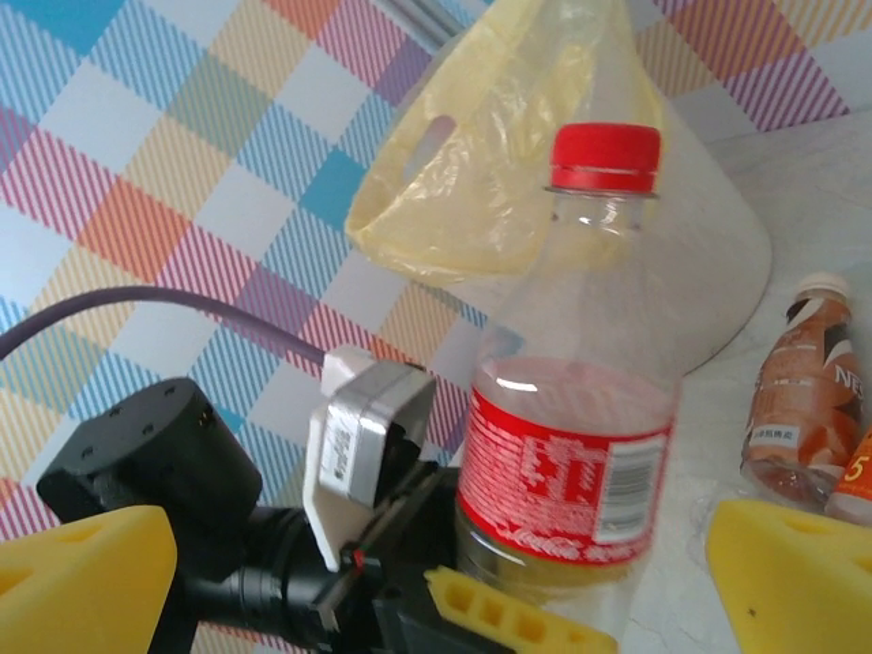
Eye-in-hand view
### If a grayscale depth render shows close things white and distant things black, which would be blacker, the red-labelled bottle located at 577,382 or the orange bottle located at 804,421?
the orange bottle

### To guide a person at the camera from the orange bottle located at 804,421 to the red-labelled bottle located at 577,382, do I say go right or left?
left

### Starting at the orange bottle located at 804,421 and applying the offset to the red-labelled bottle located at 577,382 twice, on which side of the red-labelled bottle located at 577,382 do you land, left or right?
left

